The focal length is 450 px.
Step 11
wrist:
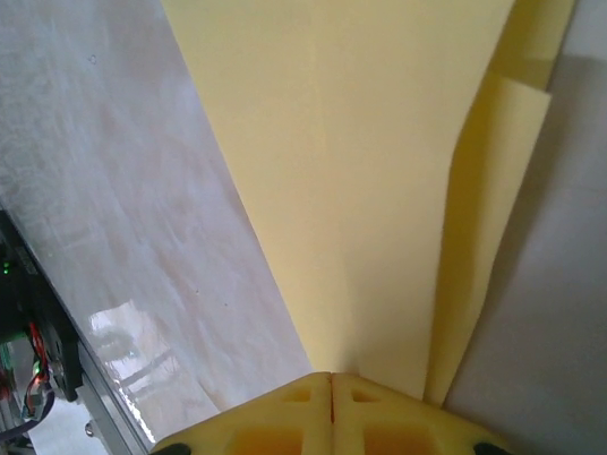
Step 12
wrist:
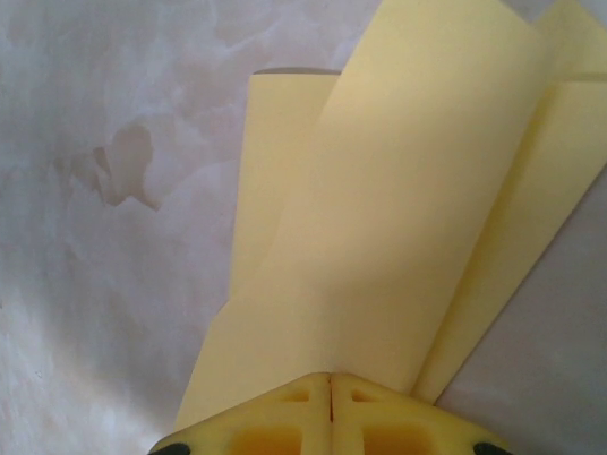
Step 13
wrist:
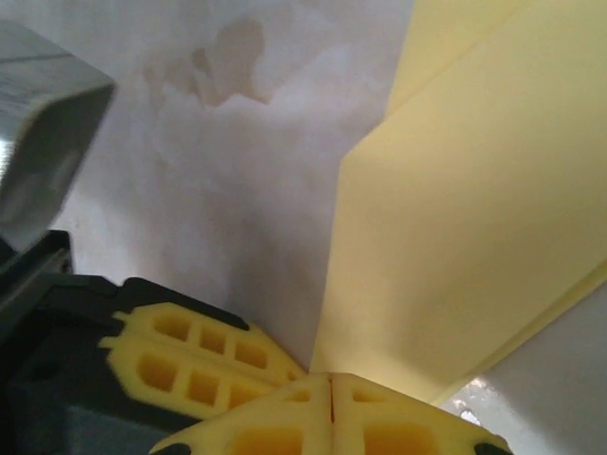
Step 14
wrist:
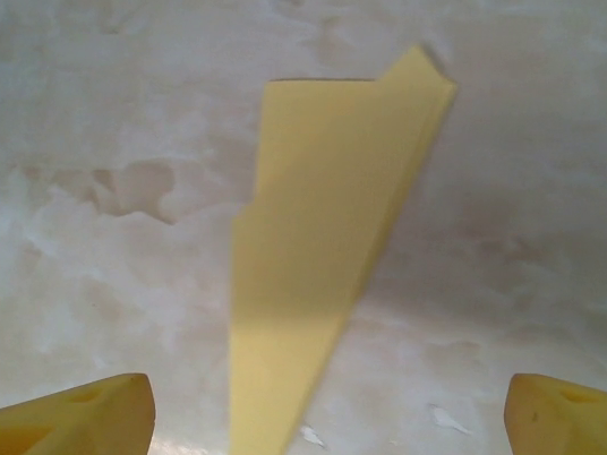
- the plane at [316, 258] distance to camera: 18.2 cm
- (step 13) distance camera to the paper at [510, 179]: 8.9 cm
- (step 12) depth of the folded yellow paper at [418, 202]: 7.6 cm
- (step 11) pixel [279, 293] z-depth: 10.7 cm
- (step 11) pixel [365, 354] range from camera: 8.6 cm
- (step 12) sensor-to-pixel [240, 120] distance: 11.0 cm
